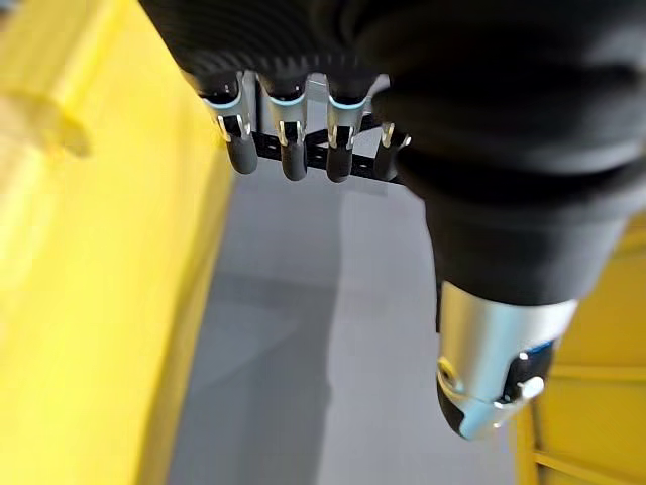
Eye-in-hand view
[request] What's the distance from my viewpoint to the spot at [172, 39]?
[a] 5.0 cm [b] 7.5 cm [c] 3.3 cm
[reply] [b]
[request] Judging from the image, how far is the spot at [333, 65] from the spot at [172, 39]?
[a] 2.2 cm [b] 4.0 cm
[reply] [b]
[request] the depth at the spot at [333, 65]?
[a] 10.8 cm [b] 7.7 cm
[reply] [b]
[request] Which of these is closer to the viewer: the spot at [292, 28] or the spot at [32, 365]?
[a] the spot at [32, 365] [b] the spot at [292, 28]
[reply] [b]
